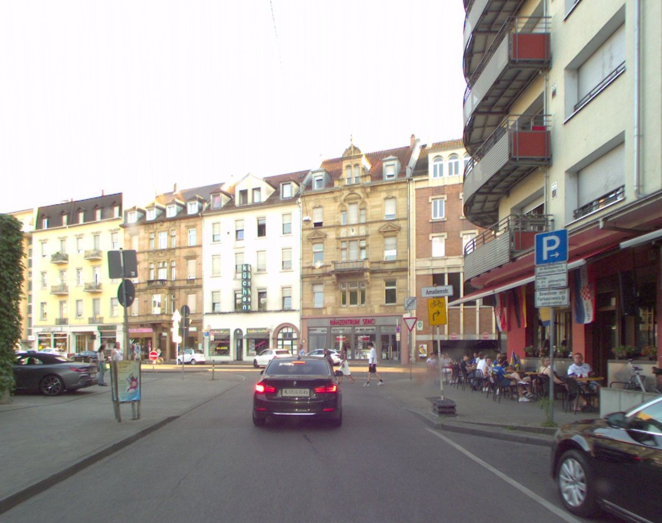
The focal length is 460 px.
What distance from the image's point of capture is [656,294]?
995 cm

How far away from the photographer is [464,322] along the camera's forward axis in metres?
40.5

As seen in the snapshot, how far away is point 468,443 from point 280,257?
135ft

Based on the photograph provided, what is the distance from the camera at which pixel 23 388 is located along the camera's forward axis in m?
13.9

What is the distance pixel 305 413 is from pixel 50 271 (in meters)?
62.5

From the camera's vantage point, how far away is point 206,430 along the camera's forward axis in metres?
8.45

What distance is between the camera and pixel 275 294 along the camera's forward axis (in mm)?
47312

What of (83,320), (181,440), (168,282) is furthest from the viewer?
(83,320)

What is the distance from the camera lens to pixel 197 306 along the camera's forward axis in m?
50.4

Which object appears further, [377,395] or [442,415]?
[377,395]

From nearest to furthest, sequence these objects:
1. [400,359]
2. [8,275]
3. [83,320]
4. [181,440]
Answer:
[181,440], [8,275], [400,359], [83,320]

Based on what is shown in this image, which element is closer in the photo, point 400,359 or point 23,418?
point 23,418

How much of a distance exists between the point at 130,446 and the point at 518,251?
37.0 feet

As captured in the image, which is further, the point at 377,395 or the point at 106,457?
the point at 377,395

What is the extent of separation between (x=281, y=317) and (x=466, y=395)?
1317 inches

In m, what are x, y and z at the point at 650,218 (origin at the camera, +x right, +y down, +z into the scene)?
(6.09, -0.74, 9.40)

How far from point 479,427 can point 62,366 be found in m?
12.9

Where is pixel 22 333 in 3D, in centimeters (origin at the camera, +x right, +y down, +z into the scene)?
(-856, 195, 1241)

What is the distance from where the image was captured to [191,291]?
50954 millimetres

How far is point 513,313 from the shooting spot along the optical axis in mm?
16689

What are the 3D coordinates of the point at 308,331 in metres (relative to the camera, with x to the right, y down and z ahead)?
(-2.24, 6.91, 45.34)

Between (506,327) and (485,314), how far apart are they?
2415 cm

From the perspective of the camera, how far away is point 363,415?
409 inches
